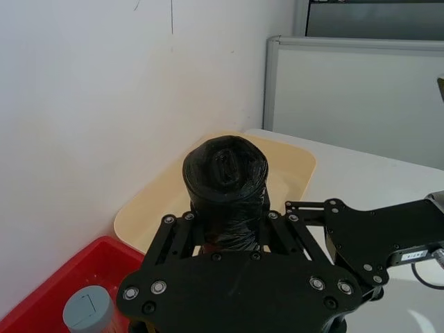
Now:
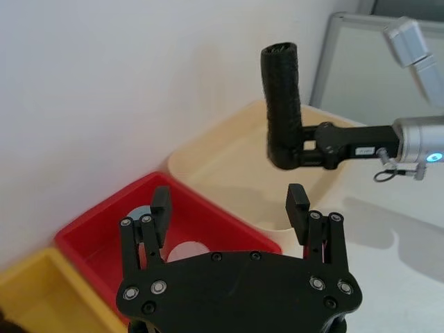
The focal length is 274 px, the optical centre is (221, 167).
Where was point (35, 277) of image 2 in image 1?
out of view
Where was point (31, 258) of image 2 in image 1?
out of view
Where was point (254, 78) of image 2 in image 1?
[201, 111]
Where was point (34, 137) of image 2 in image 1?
out of view
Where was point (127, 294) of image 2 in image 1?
on the gripper
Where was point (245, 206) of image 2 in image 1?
hidden
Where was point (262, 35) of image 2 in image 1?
[202, 68]
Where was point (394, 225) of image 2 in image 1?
hidden
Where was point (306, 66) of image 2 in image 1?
[252, 89]
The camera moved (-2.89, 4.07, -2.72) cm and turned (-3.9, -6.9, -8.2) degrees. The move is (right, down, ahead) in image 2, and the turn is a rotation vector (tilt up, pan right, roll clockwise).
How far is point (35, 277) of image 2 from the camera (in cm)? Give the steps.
Same point in image 1: out of view, so can't triangulate
Depth by eye ~ 33.3 cm
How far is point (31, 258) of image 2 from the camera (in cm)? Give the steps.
Same point in image 1: out of view, so can't triangulate
Depth by eye ~ 33.1 cm
